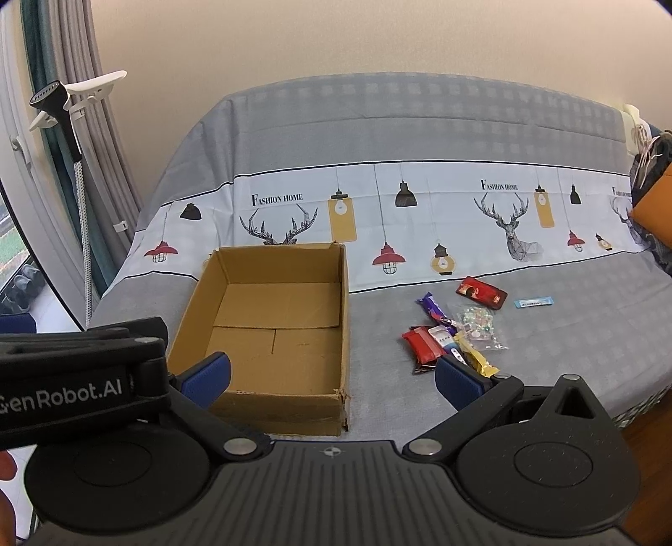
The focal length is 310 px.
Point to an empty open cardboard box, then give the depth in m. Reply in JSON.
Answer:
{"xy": [273, 328], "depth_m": 0.618}

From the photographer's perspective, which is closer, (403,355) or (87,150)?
(403,355)

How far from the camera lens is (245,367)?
0.551 metres

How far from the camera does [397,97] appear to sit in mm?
738

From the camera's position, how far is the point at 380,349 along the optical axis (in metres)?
0.596

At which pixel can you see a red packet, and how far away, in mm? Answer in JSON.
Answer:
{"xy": [481, 292], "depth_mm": 677}

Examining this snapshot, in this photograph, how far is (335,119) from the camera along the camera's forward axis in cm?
74.8

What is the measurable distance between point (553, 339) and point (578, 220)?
20.01 inches

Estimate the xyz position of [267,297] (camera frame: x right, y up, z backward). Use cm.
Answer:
(-15.0, -3.1, -67.8)

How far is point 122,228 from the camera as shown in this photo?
843 mm

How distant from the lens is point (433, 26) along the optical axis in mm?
680

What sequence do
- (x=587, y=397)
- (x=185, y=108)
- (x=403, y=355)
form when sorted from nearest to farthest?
(x=587, y=397) → (x=403, y=355) → (x=185, y=108)

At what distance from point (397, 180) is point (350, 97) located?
266 mm

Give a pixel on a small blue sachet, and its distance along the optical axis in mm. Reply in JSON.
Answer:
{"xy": [534, 301], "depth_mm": 640}

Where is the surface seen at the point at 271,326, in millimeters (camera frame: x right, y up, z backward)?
(-129, -87, -618)

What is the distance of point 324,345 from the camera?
0.582 meters

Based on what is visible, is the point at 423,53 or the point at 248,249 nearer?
the point at 248,249

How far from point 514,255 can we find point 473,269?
14.1 centimetres

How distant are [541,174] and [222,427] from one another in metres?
1.044

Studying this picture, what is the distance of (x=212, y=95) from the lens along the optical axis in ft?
2.707
